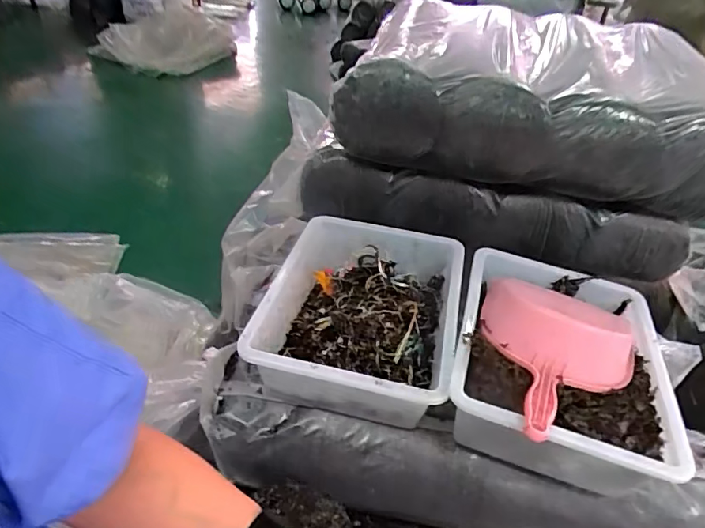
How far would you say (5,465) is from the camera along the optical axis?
25.3 cm

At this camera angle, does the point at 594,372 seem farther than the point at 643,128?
No

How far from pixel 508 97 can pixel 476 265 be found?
30.7 centimetres

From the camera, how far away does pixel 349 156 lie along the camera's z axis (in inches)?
39.87

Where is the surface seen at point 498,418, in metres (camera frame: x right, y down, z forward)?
(0.171, 0.181, 0.568)

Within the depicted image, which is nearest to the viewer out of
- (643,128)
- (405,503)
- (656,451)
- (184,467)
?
(184,467)

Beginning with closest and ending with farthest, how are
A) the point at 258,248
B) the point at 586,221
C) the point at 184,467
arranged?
the point at 184,467 → the point at 586,221 → the point at 258,248

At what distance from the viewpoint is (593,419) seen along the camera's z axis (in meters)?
0.59

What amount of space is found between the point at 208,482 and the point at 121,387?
0.09 m

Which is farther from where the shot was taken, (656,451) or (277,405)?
(277,405)

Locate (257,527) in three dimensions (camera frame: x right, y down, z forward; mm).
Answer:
(-68, 189, 347)

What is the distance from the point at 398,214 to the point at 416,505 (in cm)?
56.9

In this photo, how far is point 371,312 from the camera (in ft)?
2.45

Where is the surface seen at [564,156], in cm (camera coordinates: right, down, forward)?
(38.4, -19.4, 87.8)

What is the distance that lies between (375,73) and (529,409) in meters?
0.62

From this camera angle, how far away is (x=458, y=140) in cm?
88.4

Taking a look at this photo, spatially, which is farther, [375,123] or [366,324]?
[375,123]

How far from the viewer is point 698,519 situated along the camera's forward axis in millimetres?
647

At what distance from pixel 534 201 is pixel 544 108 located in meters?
0.20

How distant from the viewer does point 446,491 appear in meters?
0.67

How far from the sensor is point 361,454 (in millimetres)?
674

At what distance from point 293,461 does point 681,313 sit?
958mm

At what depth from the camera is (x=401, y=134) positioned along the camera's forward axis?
924 millimetres
